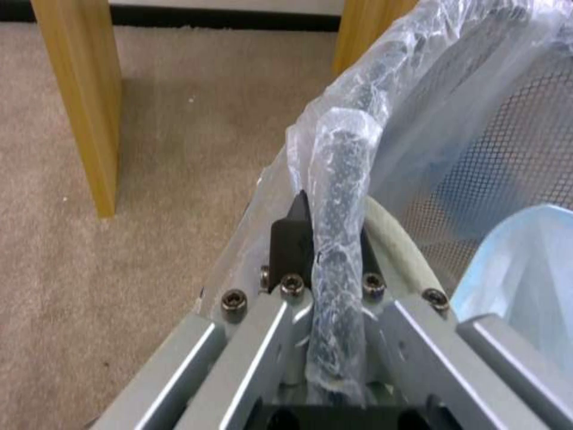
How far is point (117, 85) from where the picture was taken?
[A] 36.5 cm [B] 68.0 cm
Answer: B
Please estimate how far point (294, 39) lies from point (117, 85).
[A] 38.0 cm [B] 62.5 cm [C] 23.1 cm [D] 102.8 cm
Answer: B
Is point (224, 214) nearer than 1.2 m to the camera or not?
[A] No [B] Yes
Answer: B
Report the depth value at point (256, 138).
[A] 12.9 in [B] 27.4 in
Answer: B
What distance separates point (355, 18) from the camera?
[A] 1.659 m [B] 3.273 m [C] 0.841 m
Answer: C
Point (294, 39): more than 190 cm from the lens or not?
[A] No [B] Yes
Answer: A
